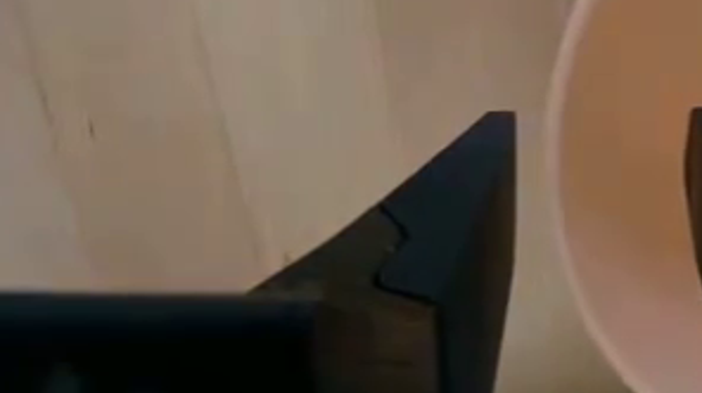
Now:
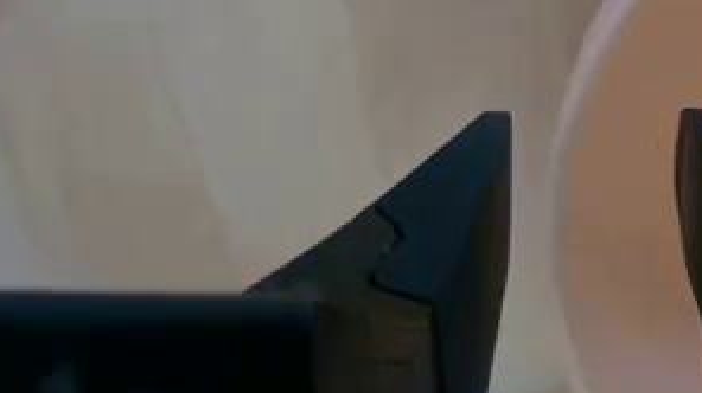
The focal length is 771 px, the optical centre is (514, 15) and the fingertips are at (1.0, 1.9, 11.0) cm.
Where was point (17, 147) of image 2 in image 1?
[48, 85]
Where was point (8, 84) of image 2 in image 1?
[42, 20]
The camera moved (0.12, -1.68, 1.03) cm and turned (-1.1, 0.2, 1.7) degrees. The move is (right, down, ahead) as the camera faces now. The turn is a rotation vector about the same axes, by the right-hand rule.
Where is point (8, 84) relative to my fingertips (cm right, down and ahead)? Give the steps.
In image 1: (42, 20)
Lens distortion: small
Without the rotation = (42, 20) rotated by (1.1, -0.2, -1.7) degrees = (38, 19)
Parallax in y = 19 - 84 = -65 px
Pixels from centre = 19 - 15 = 4 px
Depth = (focal length · move down - pixels from centre · move ahead) / parallax = (771 · (-1.68) - 4 · 1.03) / (-65) = (-1295.28 - 4.12) / (-65) = -1299.4 / (-65) = 20.0 cm
Right of the camera ≈ -13.3 cm
Down from the camera ≈ 1.8 cm
Offset = (right, down, depth) - fingertips = (-13.3, 1.8, 20.0) - (1.0, 1.9, 11.0) = (-14.3, -0.1, 9.0) cm
Between the fingers? no
